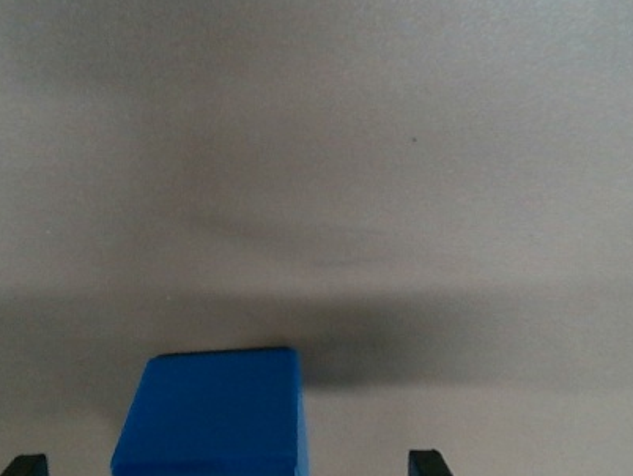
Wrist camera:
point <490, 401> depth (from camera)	20.8 cm
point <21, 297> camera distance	18.7 cm
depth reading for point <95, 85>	16.1 cm
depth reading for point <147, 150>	16.9 cm
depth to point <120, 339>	19.4 cm
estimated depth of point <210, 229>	17.9 cm
